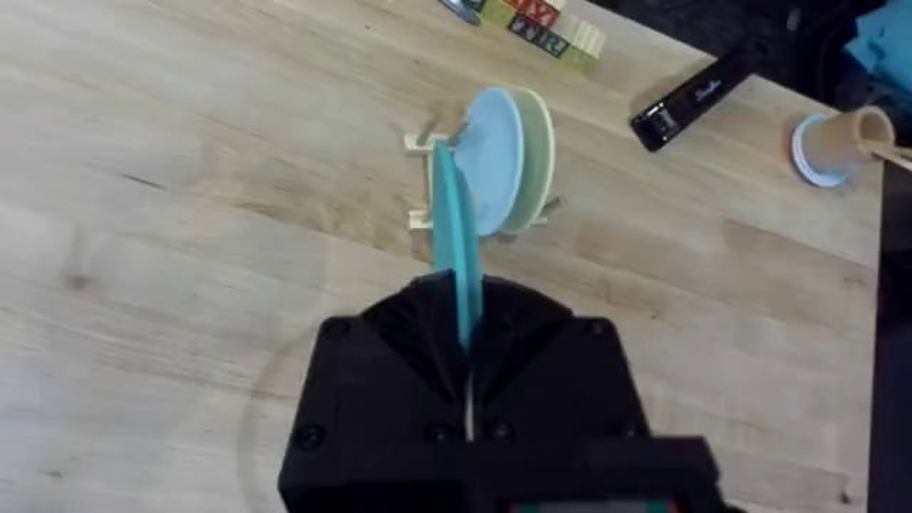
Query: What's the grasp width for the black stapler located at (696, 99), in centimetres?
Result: about 3.4 centimetres
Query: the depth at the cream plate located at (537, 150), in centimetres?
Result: about 38.1 centimetres
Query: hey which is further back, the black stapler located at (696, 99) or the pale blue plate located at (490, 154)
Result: the black stapler
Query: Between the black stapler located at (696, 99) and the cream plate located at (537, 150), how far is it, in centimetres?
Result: about 20.0 centimetres
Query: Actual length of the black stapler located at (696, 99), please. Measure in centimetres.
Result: about 14.6 centimetres
